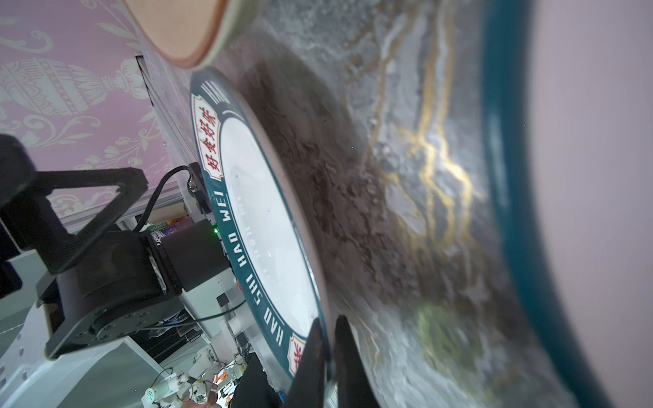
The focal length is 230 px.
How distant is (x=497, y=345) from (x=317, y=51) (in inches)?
3.74

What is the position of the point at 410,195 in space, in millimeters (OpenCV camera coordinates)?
(23, -1, 66)

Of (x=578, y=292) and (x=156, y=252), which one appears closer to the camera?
(x=578, y=292)

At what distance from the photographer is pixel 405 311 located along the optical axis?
0.087 metres

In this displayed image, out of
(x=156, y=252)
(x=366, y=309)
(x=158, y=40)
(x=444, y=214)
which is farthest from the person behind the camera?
(x=156, y=252)

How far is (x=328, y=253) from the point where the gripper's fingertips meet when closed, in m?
0.032

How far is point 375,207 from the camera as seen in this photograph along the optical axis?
0.257ft

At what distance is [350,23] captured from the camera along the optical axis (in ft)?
0.198

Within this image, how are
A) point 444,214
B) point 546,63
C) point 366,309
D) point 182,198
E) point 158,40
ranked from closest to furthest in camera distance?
1. point 546,63
2. point 444,214
3. point 158,40
4. point 366,309
5. point 182,198

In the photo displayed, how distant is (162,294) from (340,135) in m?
0.233

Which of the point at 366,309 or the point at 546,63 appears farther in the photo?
the point at 366,309

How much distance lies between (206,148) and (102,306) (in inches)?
5.57

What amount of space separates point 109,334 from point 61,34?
363mm

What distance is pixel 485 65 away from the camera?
4.2 cm

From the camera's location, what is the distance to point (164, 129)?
1.317 feet

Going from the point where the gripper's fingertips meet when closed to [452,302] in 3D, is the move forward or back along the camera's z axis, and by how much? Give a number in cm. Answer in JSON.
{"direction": "back", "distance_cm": 2.6}

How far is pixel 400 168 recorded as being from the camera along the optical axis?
0.213ft

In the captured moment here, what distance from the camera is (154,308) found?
0.684ft

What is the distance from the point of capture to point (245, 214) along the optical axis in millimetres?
182

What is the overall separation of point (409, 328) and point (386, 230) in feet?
0.131

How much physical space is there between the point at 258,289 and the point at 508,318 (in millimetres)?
178

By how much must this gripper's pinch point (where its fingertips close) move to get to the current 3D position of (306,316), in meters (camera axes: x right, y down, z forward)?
(-0.012, 0.016, 0.045)

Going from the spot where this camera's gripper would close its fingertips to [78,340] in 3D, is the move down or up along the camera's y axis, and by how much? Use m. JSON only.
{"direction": "down", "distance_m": 0.054}

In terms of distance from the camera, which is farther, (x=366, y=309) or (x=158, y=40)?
(x=366, y=309)

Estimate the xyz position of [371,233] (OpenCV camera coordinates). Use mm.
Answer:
(16, 12, 85)

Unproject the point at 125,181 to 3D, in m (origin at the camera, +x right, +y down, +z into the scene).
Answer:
(-0.142, -0.012, 0.160)

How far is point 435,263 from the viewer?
0.068m
